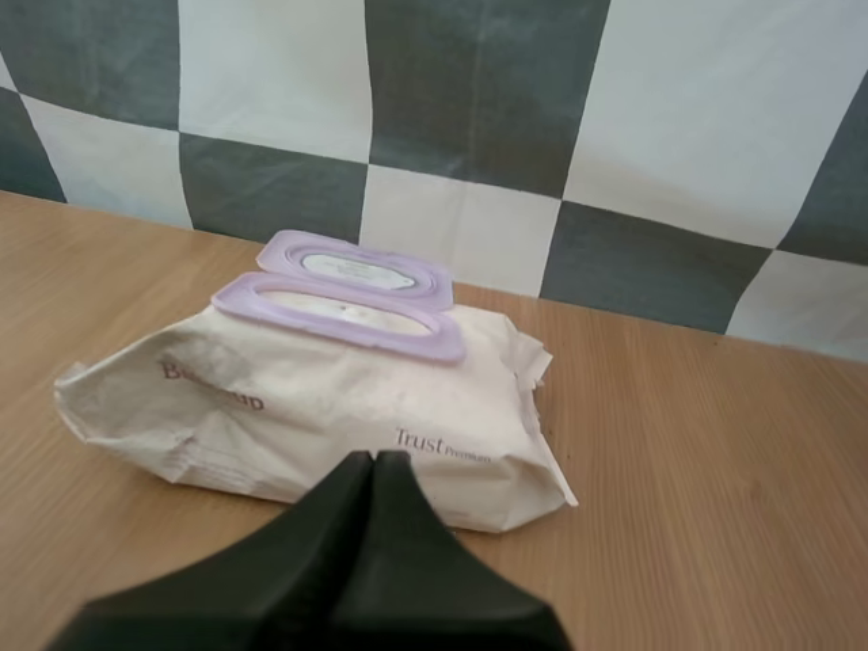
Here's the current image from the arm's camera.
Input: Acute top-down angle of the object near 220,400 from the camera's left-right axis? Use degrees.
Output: 5 deg
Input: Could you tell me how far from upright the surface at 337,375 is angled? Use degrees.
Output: 69 deg
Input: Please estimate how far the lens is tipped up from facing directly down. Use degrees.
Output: 56 deg
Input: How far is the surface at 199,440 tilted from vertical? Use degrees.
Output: 32 deg
